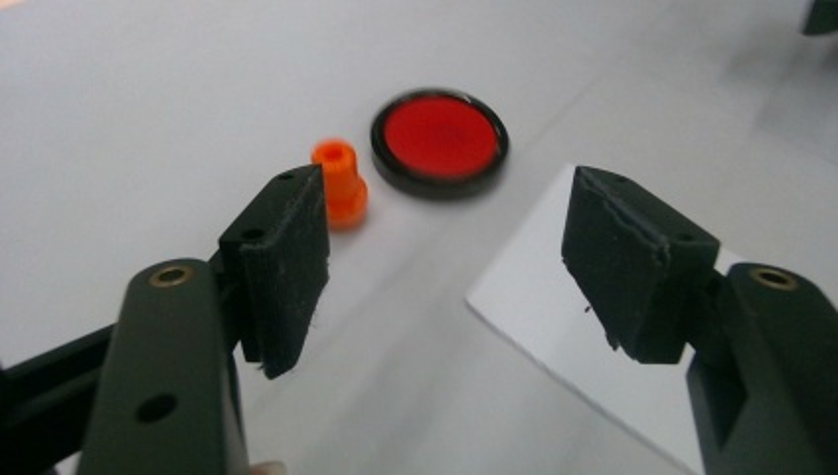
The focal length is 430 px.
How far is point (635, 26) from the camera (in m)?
0.305
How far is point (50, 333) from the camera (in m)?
0.153
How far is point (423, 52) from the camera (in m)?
0.266
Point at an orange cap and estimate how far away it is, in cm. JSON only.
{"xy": [333, 155], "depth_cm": 16.9}
